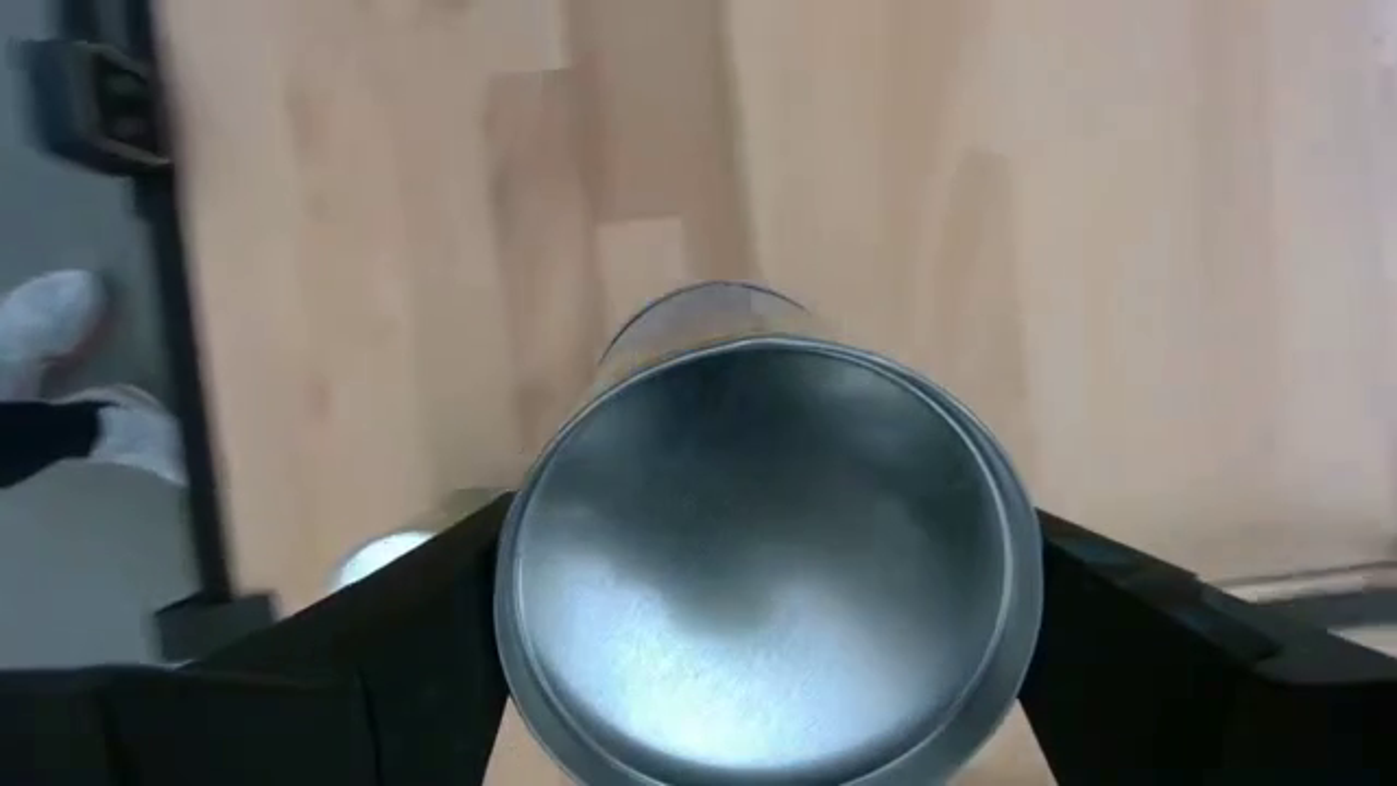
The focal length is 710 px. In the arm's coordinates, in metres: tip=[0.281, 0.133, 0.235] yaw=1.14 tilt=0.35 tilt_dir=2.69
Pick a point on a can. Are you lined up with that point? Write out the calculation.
Can: pixel (769, 581)
Going straight down, the gripper lands at: (761, 519)
Gap right in the picture ≈ -0.001 m
Gap up in the picture ≈ -0.004 m
Picture right, in the arm's axes = (cos(yaw), sin(yaw)) = (cos(1.14), sin(1.14)) = (0.418, 0.909)
Picture up, in the arm's axes = (-sin(yaw), cos(yaw)) = (-0.909, 0.418)
Move = gap right × picture right + gap up × picture up = -0.001 × (0.418, 0.909) + (-0.004) × (-0.909, 0.418) = (0.003, -0.003) m
Goal = tip + move = (0.281, 0.133) + (0.003, -0.003) = (0.284, 0.130) m
Length of the move = √(0.003² + (-0.003)²) = 0.004 m
Lined up (within 0.02 m)? 0.004 < 0.02, so yes
